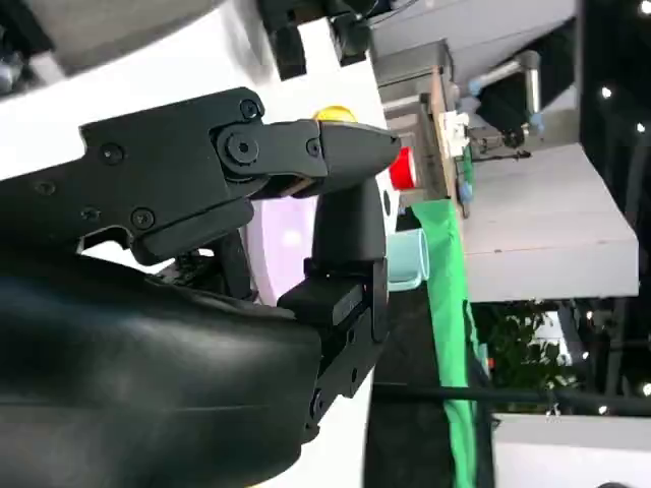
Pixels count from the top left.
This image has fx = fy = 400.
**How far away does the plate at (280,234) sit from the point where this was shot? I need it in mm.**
About 374 mm.

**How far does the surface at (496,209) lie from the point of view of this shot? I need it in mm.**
2725 mm.

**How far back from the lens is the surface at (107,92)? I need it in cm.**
Approximately 20.0 cm.

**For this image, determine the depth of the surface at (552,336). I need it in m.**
The camera is 3.914 m from the surface at (552,336).

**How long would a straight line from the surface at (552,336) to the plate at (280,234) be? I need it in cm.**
About 430.8 cm, straight-line.

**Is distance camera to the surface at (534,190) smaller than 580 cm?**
yes

